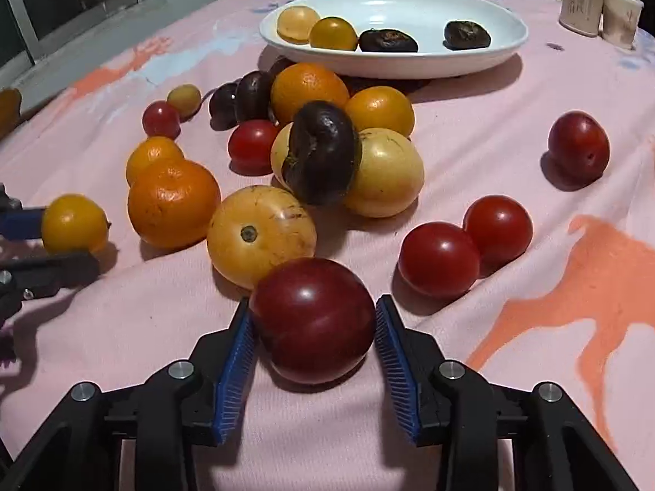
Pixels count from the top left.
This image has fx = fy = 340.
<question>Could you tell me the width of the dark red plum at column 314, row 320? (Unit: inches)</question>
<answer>I'd say 1.4 inches.</answer>
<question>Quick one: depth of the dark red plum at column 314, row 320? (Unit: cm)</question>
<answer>The depth is 9.3 centimeters.</answer>
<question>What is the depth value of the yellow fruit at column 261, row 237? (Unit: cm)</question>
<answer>About 12.3 centimeters.</answer>
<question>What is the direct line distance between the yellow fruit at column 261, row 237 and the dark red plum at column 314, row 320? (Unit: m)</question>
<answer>That's roughly 0.042 meters.</answer>
